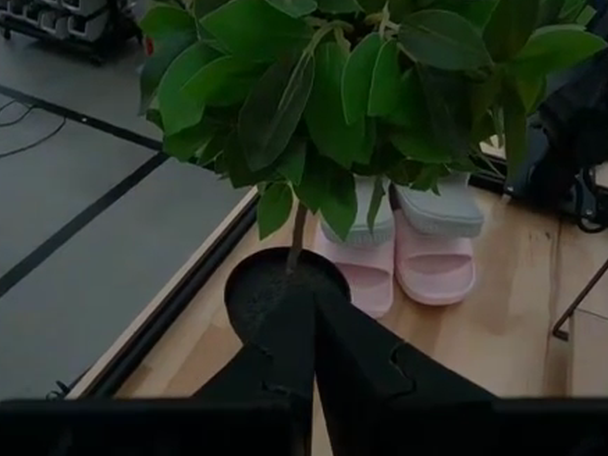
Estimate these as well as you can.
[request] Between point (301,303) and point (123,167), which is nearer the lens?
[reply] point (301,303)
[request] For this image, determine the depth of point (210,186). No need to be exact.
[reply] 7 ft
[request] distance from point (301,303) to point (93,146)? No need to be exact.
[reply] 8 ft
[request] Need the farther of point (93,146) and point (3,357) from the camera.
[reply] point (93,146)
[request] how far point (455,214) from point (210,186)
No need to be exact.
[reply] 6 ft
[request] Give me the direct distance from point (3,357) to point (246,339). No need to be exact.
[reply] 5 ft
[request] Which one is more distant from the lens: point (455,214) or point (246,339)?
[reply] point (455,214)
